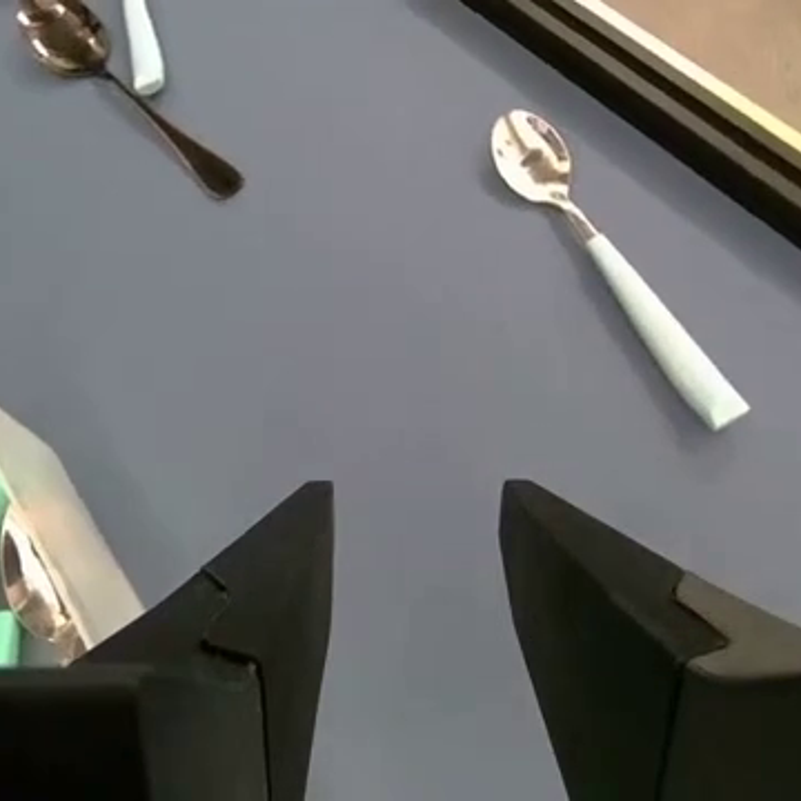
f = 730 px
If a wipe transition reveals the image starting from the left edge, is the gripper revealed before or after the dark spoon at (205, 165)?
After.
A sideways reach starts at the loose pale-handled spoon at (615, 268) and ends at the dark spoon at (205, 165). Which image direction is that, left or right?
Left.
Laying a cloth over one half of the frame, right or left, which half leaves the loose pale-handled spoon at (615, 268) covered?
Right.
